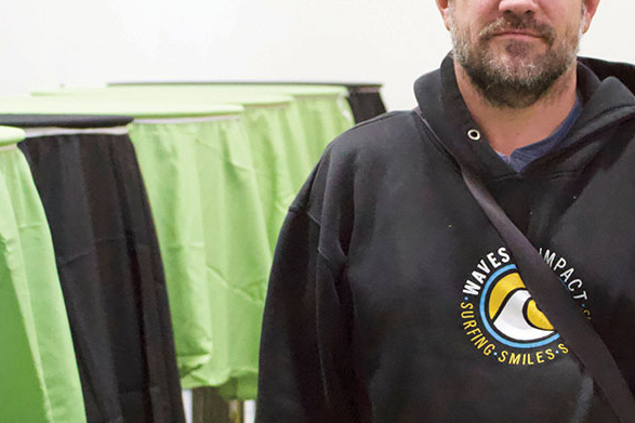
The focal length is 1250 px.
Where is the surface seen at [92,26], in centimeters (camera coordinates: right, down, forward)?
(-73, -60, 409)

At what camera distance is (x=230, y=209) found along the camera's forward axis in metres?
2.43

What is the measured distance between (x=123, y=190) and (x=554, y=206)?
875mm

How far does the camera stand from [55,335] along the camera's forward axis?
5.80 feet

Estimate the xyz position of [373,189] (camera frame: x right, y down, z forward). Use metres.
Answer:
(0.06, -0.02, 1.39)

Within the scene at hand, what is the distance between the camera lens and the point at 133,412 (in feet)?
6.64

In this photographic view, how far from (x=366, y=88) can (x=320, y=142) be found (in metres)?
0.54

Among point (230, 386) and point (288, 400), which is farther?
point (230, 386)

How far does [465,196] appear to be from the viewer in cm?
134

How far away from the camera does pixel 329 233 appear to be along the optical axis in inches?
54.3

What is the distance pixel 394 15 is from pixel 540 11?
2.63 metres

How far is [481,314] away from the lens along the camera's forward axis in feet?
4.29

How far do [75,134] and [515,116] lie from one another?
32.6 inches

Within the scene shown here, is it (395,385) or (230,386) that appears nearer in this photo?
(395,385)

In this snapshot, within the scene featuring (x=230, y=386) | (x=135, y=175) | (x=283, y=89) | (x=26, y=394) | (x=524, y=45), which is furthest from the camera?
(x=283, y=89)

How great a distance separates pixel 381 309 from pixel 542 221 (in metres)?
0.20

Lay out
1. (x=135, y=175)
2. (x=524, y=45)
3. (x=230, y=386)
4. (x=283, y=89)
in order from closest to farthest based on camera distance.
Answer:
(x=524, y=45)
(x=135, y=175)
(x=230, y=386)
(x=283, y=89)

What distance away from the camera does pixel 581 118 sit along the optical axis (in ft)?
4.47

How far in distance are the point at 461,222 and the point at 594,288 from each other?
16 centimetres

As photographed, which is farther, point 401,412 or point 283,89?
point 283,89

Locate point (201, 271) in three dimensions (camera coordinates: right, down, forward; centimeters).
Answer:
(-20, 11, 225)

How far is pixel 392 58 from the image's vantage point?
3939mm

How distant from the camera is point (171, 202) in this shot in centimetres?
222
